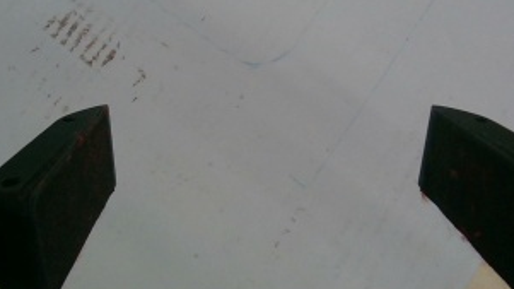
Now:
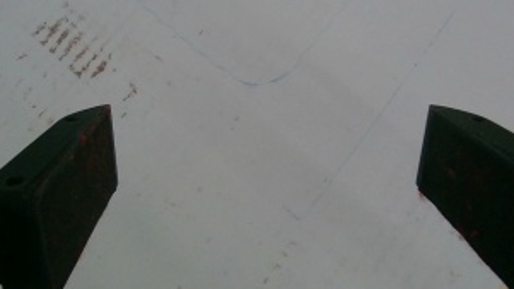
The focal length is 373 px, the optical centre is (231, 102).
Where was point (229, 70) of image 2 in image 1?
[232, 53]
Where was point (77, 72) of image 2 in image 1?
[88, 61]
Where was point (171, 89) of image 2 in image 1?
[178, 73]
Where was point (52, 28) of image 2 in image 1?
[61, 21]
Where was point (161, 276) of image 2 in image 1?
[178, 245]
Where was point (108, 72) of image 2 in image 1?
[117, 60]
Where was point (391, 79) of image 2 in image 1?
[385, 53]
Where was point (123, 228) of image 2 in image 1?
[140, 203]
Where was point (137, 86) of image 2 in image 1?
[146, 71]
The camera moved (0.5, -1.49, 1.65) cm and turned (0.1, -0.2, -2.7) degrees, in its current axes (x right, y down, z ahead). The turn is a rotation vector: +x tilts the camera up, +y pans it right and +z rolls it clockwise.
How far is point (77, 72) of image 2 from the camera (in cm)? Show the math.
Same point in image 1: (88, 61)
Lens distortion: small
With the camera's turn undone = (88, 61) rotated by (-0.1, 0.2, 2.7) degrees = (92, 55)
Shift in y = 55 - 72 = -17 px
Pixels from centre = 55 - 102 = -47 px
Depth = (focal length * move down - pixels from centre * move ahead) / shift = (373 * (-1.49) - (-47) * 1.65) / (-17) = (-555.77 - (-77.55)) / (-17) = -478.22 / (-17) = 28.1 cm
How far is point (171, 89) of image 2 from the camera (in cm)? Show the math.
Same point in image 1: (178, 73)
Lens distortion: small
With the camera's turn undone = (178, 73) rotated by (-0.1, 0.2, 2.7) degrees = (181, 71)
Shift in y = 71 - 89 = -18 px
Pixels from centre = 71 - 102 = -31 px
Depth = (focal length * move down - pixels from centre * move ahead) / shift = (373 * (-1.49) - (-31) * 1.65) / (-18) = (-555.77 - (-51.15)) / (-18) = -504.62 / (-18) = 28.0 cm
